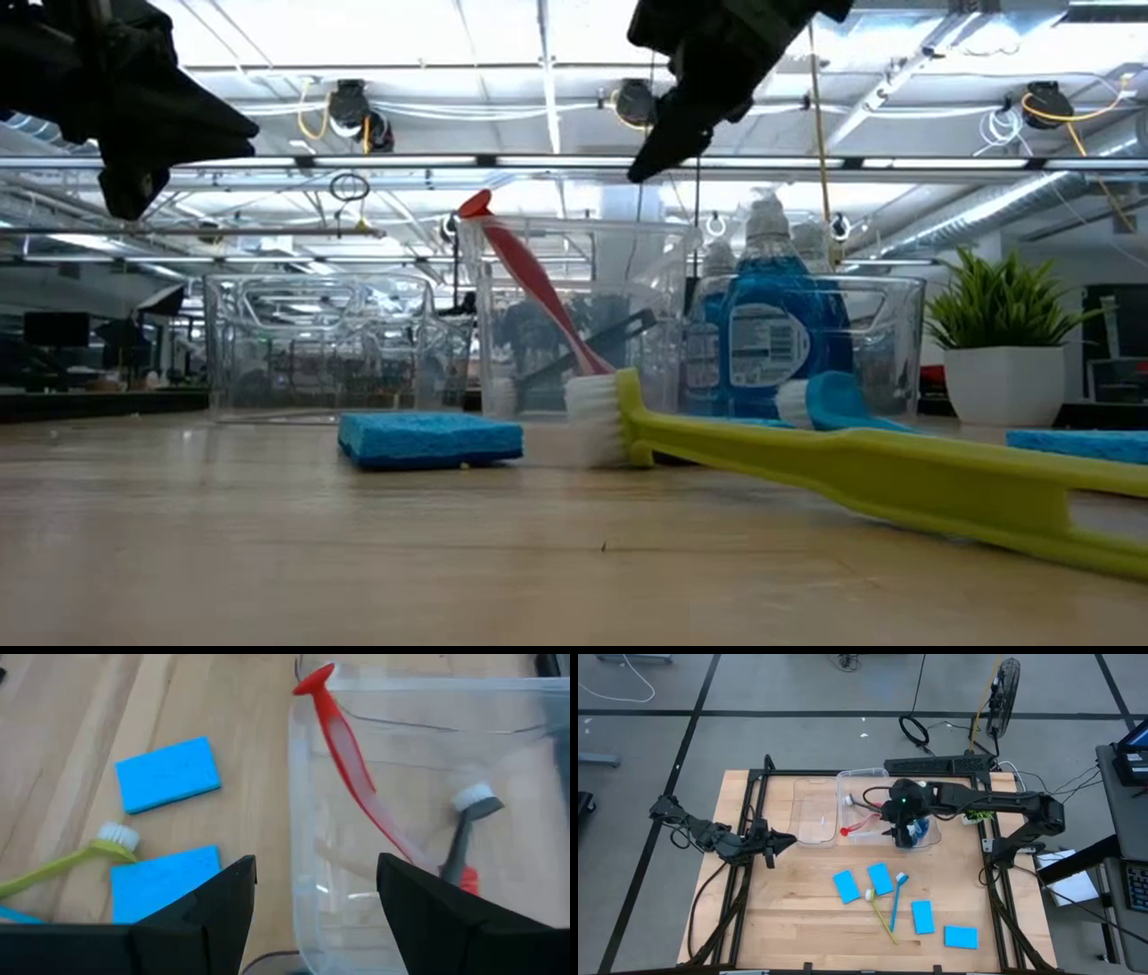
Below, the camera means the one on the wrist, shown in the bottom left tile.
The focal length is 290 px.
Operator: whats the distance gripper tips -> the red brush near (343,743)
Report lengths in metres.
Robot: 0.109 metres
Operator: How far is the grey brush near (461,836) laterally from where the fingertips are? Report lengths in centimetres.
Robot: right by 16.9 centimetres
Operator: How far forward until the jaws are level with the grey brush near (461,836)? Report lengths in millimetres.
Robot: 172 millimetres
